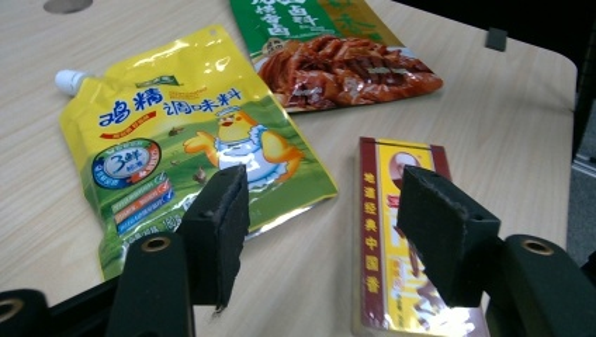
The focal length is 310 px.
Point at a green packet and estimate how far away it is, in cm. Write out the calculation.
Pixel: (179, 117)
Edge pixels: (83, 189), (283, 111)
Size in pixels = √((283 - 83)² + (189 - 111)²) = 215 px
True size ≈ 14.2 cm
Depth = focal length · true size / size in pixels = 310 · 14.2 / 215 = 20.5 cm
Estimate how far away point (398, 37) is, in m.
0.336
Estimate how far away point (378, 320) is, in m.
0.139
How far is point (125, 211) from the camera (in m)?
0.168
